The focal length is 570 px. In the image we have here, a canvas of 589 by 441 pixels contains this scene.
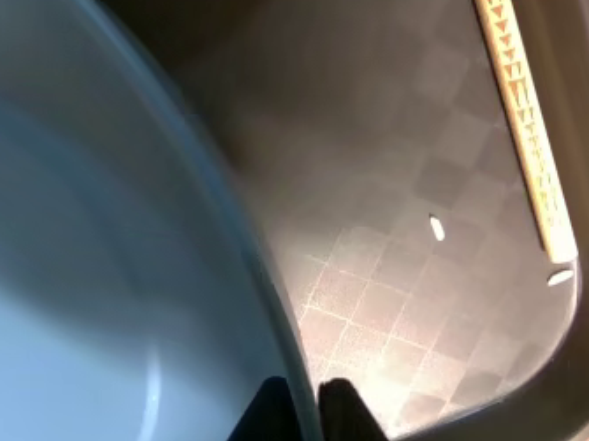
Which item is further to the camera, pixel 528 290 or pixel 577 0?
pixel 528 290

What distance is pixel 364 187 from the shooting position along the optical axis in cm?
14.7

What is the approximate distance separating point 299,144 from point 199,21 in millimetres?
38

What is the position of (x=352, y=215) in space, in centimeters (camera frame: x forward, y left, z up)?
(14.9, -1.5, 0.1)

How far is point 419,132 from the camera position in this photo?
145 mm

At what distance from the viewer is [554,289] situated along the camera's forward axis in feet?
0.518

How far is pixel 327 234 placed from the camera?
0.150 meters

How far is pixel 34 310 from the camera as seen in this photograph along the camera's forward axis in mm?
139

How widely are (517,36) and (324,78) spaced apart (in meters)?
0.049

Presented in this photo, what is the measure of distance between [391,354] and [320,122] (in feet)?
0.221

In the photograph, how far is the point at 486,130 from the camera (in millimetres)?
146

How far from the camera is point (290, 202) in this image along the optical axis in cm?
14.7

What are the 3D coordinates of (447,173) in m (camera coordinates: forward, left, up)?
(0.148, -0.040, 0.012)

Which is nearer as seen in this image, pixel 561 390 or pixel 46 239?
pixel 46 239

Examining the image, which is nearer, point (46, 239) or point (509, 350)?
point (46, 239)

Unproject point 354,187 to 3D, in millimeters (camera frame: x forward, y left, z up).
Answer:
(147, -15, 9)

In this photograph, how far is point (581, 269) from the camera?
0.157 meters

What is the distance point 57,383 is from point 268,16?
0.104 metres

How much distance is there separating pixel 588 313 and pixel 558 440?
0.036 m

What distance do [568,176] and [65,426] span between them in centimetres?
14.4

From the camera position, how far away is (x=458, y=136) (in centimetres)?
14.6
